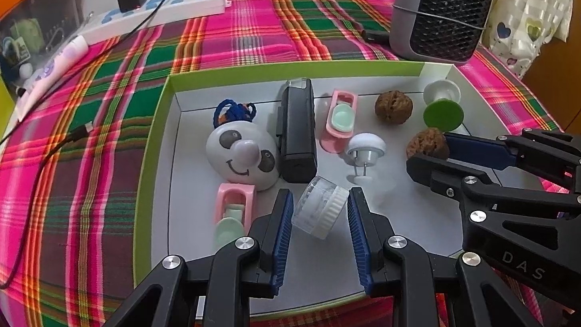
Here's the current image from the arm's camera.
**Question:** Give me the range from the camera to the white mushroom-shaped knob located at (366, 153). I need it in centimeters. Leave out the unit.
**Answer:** 14

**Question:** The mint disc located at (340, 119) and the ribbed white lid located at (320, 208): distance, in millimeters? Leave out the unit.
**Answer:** 64

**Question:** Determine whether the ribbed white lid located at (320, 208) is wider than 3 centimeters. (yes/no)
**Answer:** no

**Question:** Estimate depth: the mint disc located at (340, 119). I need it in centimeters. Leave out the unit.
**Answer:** 15

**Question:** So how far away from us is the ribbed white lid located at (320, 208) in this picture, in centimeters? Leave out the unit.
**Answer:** 10

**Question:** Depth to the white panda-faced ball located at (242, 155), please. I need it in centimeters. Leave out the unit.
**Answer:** 12

